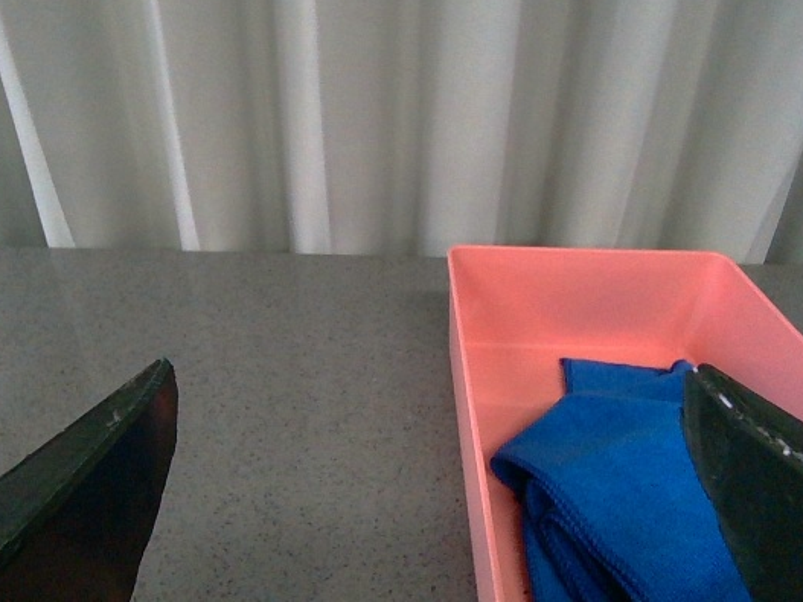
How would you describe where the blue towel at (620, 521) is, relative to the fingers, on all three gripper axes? Right by 13 cm, down by 23 cm, forward by 13 cm.
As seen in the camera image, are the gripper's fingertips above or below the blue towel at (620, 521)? Above.
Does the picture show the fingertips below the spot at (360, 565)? No.
